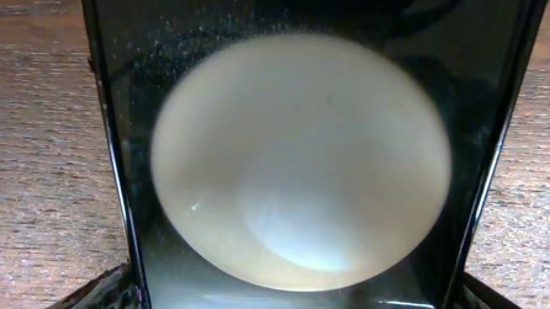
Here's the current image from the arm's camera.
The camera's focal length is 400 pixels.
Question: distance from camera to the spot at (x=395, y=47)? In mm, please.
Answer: It's about 64 mm away.

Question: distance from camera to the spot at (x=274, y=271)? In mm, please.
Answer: It's about 84 mm away.

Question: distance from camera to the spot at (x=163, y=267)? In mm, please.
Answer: It's about 87 mm away.

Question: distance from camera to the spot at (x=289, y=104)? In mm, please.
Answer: It's about 69 mm away.

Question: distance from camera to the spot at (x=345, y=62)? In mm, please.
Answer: It's about 66 mm away.

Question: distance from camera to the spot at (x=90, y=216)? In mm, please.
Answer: It's about 94 mm away.

